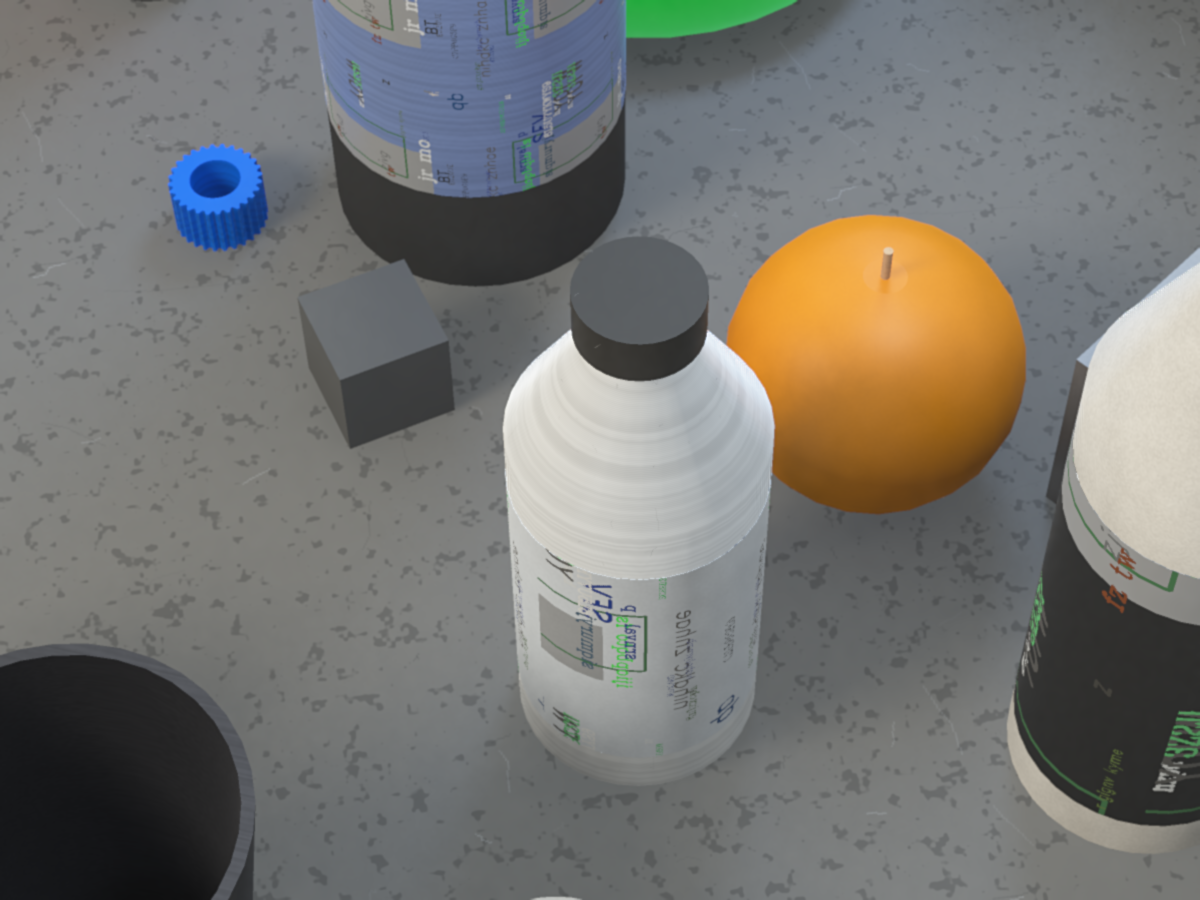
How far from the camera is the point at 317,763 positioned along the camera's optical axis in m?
0.69

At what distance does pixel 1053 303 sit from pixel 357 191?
0.679ft

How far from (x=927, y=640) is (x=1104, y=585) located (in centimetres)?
12.1

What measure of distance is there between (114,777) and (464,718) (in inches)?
4.32

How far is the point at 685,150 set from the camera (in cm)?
81.1

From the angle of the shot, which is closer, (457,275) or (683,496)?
(683,496)

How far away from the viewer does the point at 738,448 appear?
592mm

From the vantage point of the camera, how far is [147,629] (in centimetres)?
71.1

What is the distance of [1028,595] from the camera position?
715mm

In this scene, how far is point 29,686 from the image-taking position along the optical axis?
59.0 cm

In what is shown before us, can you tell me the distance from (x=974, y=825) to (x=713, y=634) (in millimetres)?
96

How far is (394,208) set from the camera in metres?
0.76

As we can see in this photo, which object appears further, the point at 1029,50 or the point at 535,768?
the point at 1029,50

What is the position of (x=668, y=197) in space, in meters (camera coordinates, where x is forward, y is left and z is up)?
(0.800, -0.021, 0.077)

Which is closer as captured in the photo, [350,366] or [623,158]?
[350,366]

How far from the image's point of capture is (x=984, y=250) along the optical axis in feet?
2.58

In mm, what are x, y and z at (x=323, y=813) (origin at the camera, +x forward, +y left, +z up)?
(678, 71, -94)

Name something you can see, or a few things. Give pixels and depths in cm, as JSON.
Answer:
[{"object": "gear", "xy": [218, 197], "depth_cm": 80.1}, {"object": "cube", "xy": [377, 353], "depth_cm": 72.5}]
